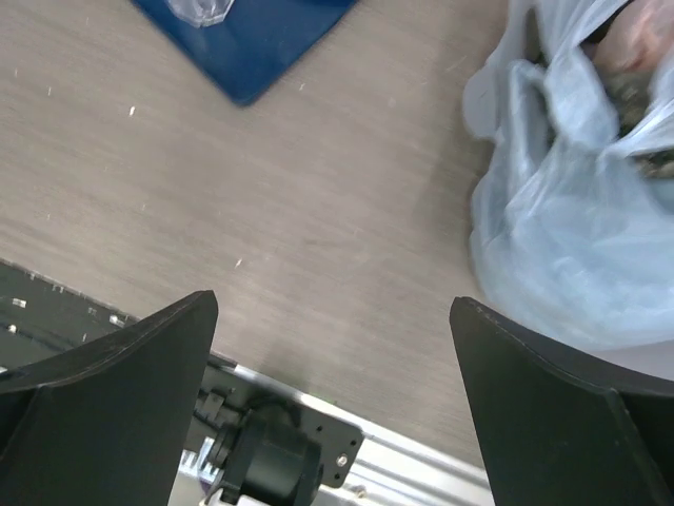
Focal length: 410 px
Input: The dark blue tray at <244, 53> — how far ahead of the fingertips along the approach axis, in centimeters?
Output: roughly 33.9 centimetres
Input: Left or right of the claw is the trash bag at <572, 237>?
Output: right
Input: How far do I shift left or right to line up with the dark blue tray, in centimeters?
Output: left: 9.4 centimetres
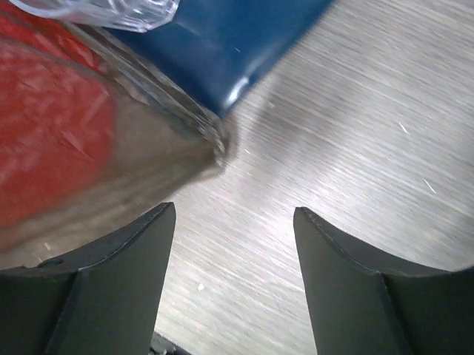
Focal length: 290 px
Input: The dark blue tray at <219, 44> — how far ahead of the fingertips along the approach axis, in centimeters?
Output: roughly 13.2 centimetres
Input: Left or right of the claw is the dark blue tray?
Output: left
